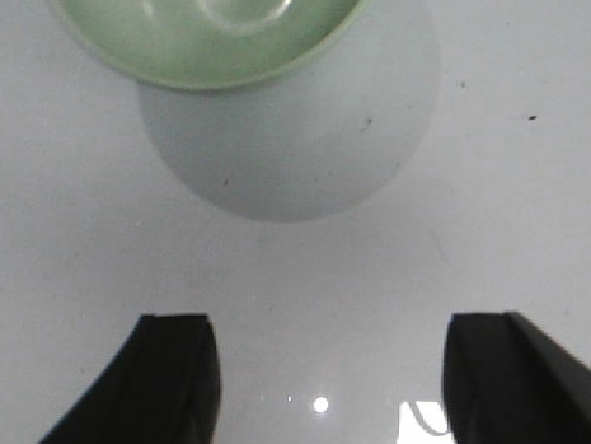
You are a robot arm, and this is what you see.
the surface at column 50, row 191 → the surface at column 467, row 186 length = 18.6 cm
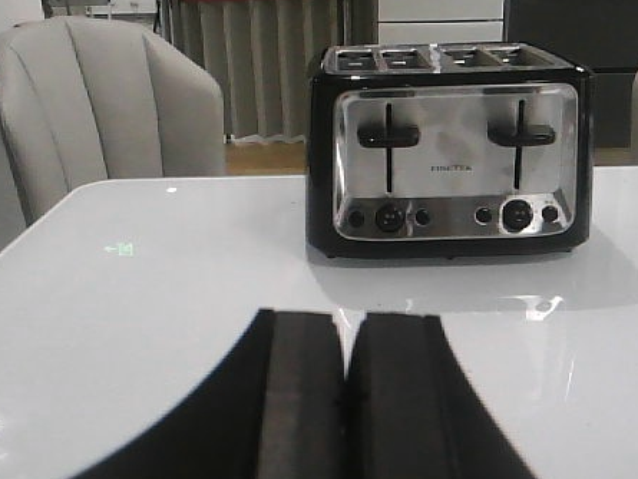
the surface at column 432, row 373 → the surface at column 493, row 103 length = 53.2 cm
